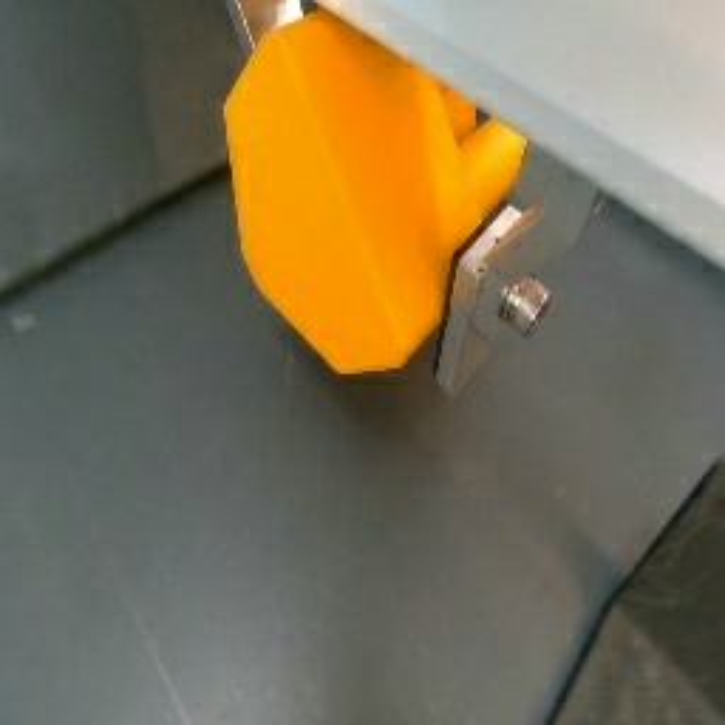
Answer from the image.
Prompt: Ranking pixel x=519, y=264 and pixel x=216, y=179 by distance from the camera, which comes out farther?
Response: Between pixel x=519, y=264 and pixel x=216, y=179, the object deeper in the scene is pixel x=216, y=179.

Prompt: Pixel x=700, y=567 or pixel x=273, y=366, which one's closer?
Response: Measured from the camera, the closer of pixel x=273, y=366 and pixel x=700, y=567 is pixel x=700, y=567.

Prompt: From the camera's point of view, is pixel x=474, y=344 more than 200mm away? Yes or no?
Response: no

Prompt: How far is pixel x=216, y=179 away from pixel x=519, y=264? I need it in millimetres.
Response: A straight line from pixel x=216, y=179 to pixel x=519, y=264 would be 165mm long.

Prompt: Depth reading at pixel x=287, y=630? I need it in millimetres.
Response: The camera is separated from pixel x=287, y=630 by 125mm.

